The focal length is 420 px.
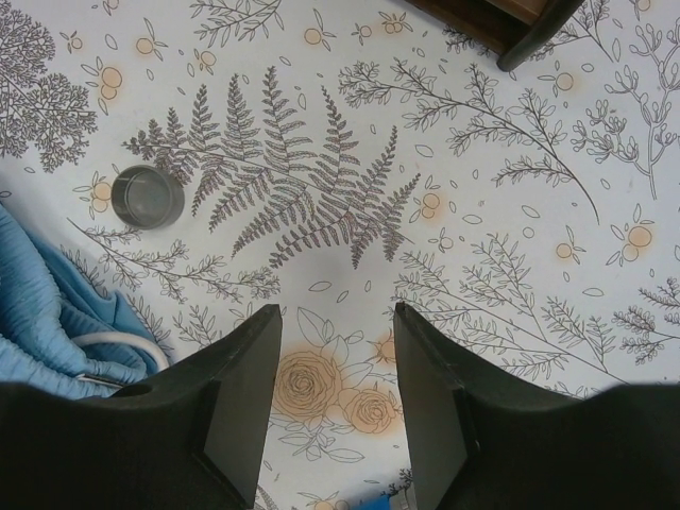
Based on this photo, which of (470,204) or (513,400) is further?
(470,204)

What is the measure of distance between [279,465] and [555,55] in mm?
273

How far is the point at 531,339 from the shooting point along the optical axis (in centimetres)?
23.4

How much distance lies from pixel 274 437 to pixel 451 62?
0.750 ft

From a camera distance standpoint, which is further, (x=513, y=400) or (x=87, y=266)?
(x=87, y=266)

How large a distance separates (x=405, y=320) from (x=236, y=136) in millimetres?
148

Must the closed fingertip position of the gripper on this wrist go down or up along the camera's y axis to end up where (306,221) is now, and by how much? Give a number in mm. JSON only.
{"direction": "up", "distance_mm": 40}

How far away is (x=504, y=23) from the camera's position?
7.95 inches

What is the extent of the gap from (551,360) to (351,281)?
0.12m

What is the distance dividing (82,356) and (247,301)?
0.08m

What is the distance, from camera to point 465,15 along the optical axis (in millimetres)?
205

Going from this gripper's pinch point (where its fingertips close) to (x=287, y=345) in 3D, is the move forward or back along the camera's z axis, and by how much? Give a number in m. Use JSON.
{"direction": "forward", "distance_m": 0.085}

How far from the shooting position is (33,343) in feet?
0.60

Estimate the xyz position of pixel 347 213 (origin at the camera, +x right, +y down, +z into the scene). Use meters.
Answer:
(0.004, -0.025, 0.226)

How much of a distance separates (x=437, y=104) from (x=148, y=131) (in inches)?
6.08

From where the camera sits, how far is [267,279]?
23.0 centimetres

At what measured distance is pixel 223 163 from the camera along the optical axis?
0.22 meters

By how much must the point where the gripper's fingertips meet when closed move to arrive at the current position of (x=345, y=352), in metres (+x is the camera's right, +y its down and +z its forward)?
(0.004, 0.033, 0.085)

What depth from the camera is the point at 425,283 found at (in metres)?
0.23

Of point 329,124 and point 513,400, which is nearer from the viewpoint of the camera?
point 513,400

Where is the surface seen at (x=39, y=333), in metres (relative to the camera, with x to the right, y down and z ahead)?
(-0.133, 0.033, 0.183)

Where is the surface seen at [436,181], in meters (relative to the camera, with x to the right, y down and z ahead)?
(0.051, -0.042, 0.224)

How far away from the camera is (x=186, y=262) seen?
22.9cm

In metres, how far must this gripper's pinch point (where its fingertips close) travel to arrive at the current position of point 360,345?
0.09

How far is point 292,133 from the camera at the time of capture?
0.727 feet
